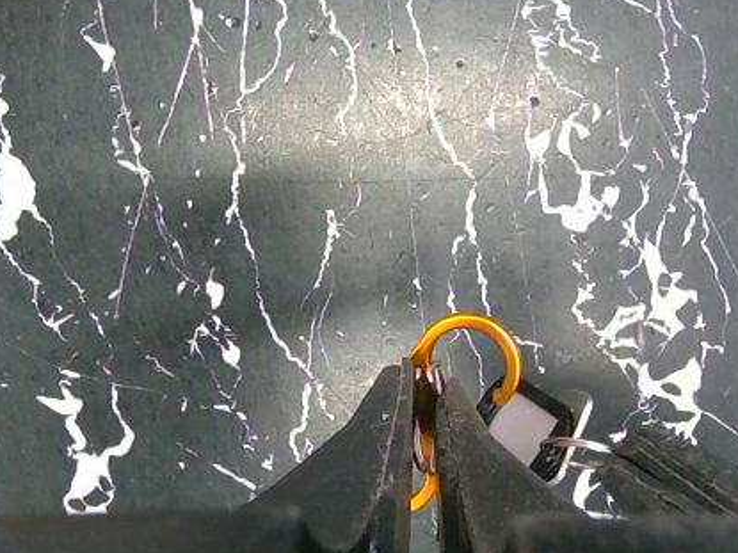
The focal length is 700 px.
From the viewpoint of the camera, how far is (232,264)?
241 mm

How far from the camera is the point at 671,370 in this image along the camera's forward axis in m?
0.266

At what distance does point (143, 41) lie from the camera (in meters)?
0.228

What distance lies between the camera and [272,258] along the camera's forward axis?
0.242 metres

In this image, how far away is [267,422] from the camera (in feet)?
0.821

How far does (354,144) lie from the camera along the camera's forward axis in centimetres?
24.0

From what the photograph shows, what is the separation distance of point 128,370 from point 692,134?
22.0cm

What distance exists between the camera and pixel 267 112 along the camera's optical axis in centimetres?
23.5

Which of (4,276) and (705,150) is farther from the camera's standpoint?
(705,150)

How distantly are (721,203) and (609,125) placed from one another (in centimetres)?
5.6

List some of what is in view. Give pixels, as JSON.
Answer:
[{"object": "keyring", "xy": [468, 340]}, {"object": "keys", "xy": [530, 427]}]

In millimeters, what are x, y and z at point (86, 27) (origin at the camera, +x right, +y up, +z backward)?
(-87, 77, -226)

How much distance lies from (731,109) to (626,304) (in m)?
0.084

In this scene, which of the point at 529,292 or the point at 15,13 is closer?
the point at 15,13

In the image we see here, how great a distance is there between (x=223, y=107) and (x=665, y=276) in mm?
172

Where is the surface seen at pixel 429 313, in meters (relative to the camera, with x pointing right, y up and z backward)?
(0.022, -0.014, -0.251)

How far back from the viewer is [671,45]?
247 millimetres
